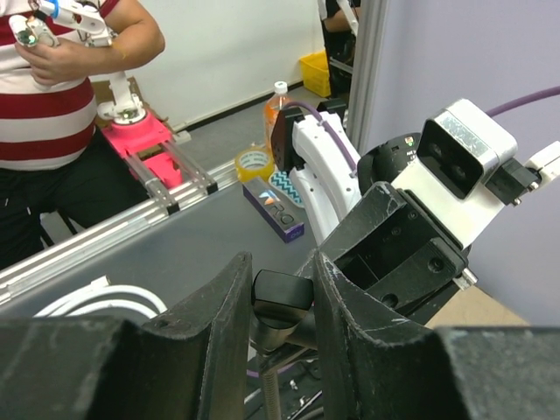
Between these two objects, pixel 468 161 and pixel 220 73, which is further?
pixel 220 73

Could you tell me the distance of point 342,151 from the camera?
1.398 ft

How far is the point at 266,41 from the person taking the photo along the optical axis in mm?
2481

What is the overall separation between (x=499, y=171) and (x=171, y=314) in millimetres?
170

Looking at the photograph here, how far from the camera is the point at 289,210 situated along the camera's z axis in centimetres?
75.8

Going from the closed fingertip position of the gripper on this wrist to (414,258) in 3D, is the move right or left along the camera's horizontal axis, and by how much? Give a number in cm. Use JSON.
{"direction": "right", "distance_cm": 7.2}

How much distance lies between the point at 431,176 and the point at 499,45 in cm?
39.5

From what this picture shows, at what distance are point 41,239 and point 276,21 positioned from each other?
209.3 centimetres

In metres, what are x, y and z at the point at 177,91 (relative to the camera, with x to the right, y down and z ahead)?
(-0.740, -0.835, 2.310)

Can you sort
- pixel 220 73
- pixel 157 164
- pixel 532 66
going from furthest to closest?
pixel 220 73 > pixel 157 164 > pixel 532 66

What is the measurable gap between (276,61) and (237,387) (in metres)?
2.830

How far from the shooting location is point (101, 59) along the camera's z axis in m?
0.785

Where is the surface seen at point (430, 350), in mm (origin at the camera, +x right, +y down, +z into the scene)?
(14, 13, 33)

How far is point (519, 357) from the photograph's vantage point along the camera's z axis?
0.104ft

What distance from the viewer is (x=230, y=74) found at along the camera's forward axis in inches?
97.31

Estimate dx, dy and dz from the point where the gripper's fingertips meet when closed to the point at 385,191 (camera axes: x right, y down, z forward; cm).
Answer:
(6.0, -3.2, 5.5)

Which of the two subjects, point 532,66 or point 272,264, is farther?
point 272,264

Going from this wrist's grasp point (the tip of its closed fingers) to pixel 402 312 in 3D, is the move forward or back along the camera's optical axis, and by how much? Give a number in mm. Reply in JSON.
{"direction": "forward", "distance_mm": 55}

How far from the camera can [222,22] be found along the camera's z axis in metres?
2.210

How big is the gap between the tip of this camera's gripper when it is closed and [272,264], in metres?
0.564

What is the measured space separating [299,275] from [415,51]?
1.725 ft

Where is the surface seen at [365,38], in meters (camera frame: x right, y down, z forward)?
(0.138, -0.311, 0.600)

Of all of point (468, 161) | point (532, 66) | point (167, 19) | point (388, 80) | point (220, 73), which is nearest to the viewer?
point (468, 161)

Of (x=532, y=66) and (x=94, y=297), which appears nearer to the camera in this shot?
(x=532, y=66)

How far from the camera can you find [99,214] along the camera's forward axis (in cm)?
101.4

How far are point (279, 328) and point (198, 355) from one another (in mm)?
100

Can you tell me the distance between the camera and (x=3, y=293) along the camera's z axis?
26.21 inches
